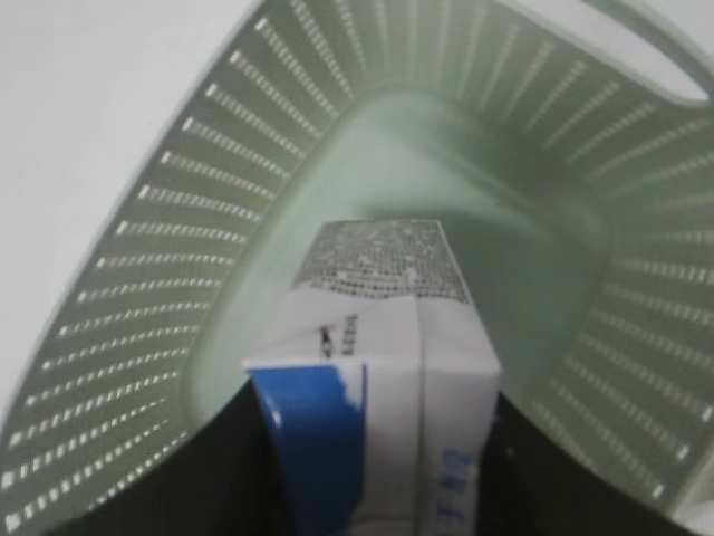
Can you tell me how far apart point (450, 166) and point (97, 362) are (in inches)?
5.66

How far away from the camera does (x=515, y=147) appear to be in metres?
0.206

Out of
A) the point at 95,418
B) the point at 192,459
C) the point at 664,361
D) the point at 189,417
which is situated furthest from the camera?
the point at 189,417

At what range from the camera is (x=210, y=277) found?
8.54 inches

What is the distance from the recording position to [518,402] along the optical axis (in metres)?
0.209

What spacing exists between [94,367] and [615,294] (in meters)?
0.178

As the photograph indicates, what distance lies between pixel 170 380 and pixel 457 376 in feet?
0.575

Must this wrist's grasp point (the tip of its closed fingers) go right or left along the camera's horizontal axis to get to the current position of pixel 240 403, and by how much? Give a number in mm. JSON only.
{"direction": "left", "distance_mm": 23}

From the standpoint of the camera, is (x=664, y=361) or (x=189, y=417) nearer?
(x=664, y=361)

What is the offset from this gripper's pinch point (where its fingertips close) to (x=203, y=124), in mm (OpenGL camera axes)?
(-48, 70, -41)

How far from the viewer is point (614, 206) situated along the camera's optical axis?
0.620 ft

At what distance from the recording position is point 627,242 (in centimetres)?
18.9

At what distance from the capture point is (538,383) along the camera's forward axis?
20.8 cm

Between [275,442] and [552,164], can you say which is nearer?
[275,442]

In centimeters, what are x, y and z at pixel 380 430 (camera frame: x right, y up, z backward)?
(0.3, -2.6, -8.0)

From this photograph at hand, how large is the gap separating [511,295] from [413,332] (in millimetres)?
136

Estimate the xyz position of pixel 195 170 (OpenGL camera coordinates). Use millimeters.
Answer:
(-52, 26, -173)

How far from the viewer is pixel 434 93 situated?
209 mm

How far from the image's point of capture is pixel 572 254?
0.205 metres

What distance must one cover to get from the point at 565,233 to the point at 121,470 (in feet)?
0.604

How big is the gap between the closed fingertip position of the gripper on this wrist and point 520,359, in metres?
0.108

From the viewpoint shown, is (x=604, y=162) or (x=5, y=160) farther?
(x=5, y=160)

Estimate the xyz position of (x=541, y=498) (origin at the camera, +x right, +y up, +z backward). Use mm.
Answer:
(23, -31, -69)

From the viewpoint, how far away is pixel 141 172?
0.497ft

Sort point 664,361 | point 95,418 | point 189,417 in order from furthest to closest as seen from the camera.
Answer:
point 189,417 → point 95,418 → point 664,361

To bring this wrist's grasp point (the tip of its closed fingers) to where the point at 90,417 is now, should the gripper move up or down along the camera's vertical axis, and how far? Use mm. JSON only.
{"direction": "down", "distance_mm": 24}

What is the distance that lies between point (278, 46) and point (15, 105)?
0.505 ft
